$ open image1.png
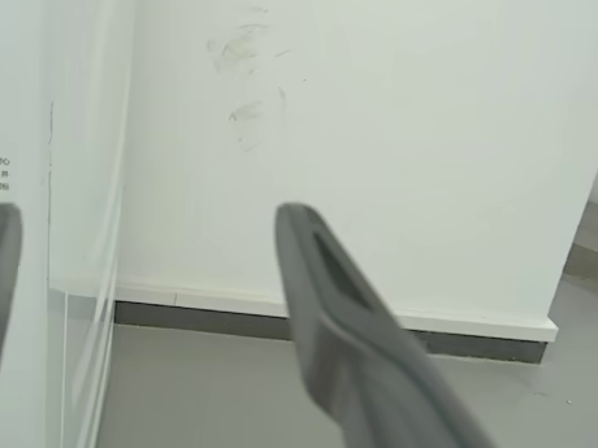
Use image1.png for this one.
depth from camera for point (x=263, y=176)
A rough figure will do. 38 in
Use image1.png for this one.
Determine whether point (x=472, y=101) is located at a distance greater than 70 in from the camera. No
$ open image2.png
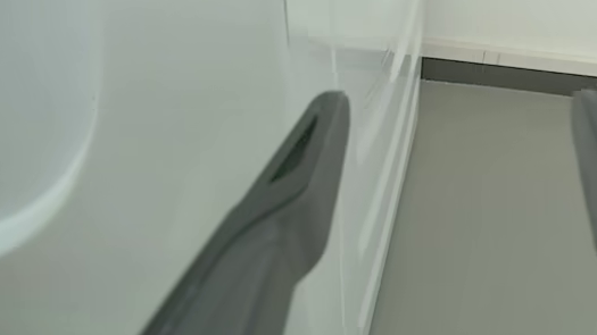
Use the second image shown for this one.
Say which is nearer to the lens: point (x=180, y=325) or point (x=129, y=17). Point (x=180, y=325)
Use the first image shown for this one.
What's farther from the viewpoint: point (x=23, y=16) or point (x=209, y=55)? Point (x=209, y=55)
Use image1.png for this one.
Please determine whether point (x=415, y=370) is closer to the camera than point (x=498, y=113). Yes
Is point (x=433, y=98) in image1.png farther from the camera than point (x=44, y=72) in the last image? Yes
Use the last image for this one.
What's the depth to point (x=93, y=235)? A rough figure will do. 13 in
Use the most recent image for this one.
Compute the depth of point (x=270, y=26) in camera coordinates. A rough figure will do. 8 in
